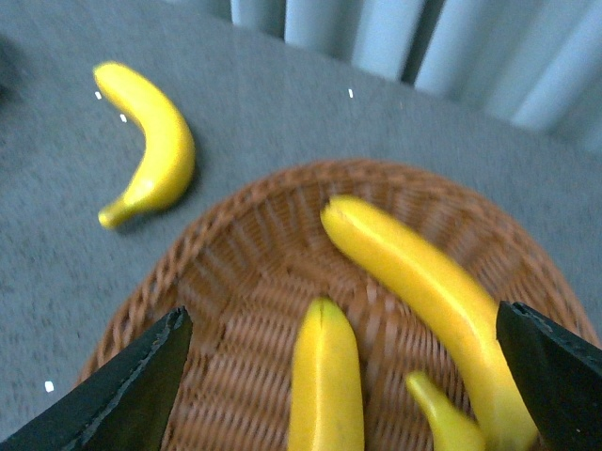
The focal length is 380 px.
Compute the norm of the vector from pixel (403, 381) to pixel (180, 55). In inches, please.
Best guess: 16.3 in.
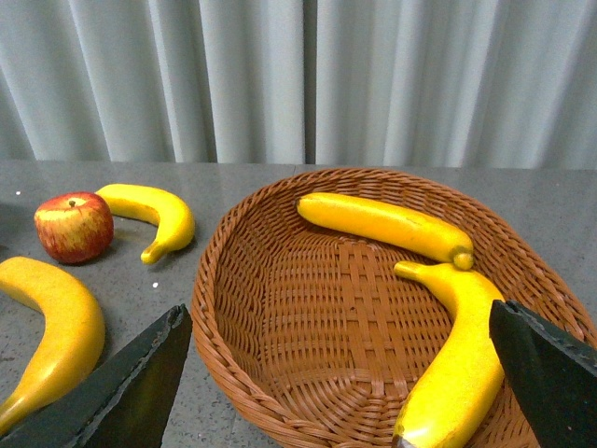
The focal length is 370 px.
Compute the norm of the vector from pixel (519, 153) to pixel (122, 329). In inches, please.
Best guess: 26.3 in.
